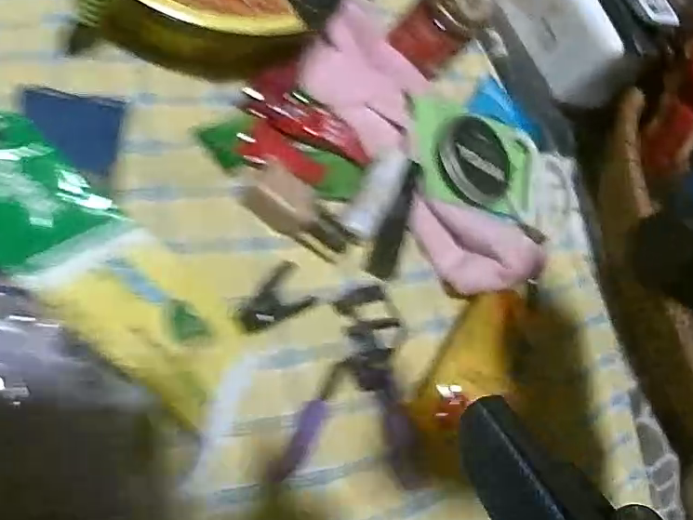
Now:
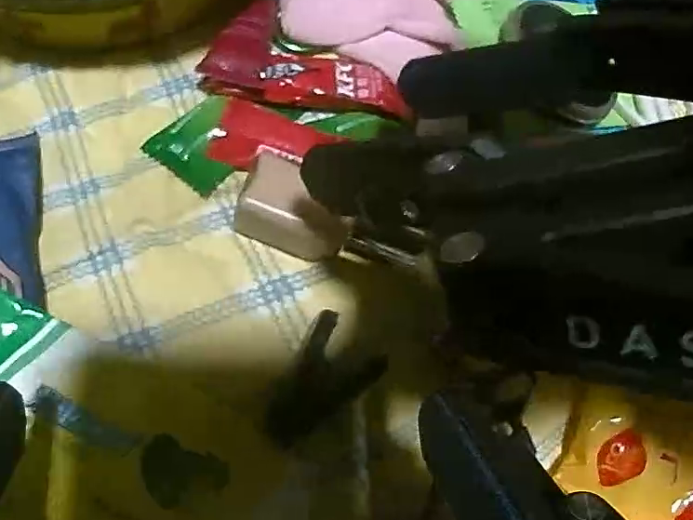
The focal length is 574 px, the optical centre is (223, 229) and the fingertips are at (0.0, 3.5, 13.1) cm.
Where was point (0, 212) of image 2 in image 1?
[98, 143]
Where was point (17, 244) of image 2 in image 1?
[106, 166]
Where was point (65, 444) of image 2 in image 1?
[121, 290]
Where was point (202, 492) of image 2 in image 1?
[197, 344]
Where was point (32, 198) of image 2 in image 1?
[114, 141]
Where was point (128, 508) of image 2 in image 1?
[156, 338]
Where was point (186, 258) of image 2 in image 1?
[208, 208]
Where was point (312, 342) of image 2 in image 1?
[273, 279]
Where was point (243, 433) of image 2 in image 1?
[224, 319]
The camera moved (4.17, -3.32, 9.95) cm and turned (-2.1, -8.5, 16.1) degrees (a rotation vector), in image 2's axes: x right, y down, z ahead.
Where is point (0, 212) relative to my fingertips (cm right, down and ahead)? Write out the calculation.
Same point in image 1: (98, 143)
Lens distortion: small
With the camera's turn undone = (98, 143) rotated by (2.1, 8.5, -16.1) degrees = (162, 150)
Disparity in x = 162 - 0 = 162 px
Pixels from centre = 162 - 223 = -61 px
Depth = (focal length * move right - pixels from centre * move ahead) / disparity = (574 * 4.17 - (-61) * 9.95) / 162 = (2393.58 - (-606.95)) / 162 = 3000.53 / 162 = 18.5 cm
Right of the camera ~ -7.6 cm
Down from the camera ~ -0.6 cm
Offset = (right, down, depth) - fingertips = (-7.6, -0.6, 18.5) - (0.0, 3.5, 13.1) = (-7.6, -4.1, 5.4) cm
If I closed now, would that point be between the fingertips? no
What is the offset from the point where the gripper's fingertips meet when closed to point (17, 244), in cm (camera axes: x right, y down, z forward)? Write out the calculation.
Same point in image 1: (106, 166)
Lens distortion: small
With the camera's turn undone = (106, 166) rotated by (2.1, 8.5, -16.1) degrees = (176, 169)
Disparity in x = 176 - 17 = 159 px
Pixels from centre = 176 - 223 = -47 px
Depth = (focal length * move right - pixels from centre * move ahead) / disparity = (574 * 4.17 - (-47) * 9.95) / 159 = (2393.58 - (-467.65)) / 159 = 2861.23 / 159 = 18.0 cm
Right of the camera ~ -6.8 cm
Down from the camera ~ 0.5 cm
Offset = (right, down, depth) - fingertips = (-6.8, 0.5, 18.0) - (0.0, 3.5, 13.1) = (-6.8, -3.0, 4.9) cm
If I closed now, would that point be between the fingertips? no
